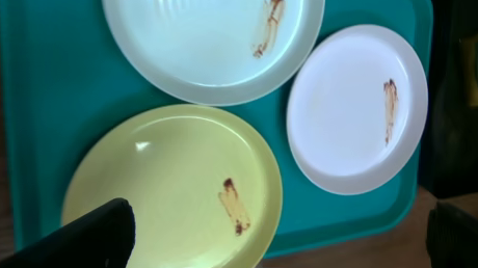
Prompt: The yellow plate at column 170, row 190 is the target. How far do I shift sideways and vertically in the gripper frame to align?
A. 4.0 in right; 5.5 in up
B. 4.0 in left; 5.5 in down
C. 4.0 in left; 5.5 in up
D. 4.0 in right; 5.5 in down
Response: B

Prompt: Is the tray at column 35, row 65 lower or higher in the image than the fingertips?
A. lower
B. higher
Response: B

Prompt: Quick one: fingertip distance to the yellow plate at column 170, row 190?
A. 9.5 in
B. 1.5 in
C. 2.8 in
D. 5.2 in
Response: A

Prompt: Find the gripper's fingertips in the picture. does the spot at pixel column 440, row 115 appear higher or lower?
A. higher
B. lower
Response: A

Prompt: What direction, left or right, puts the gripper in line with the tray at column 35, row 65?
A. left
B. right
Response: A

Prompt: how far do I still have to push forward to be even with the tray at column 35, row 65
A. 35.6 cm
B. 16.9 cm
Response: B

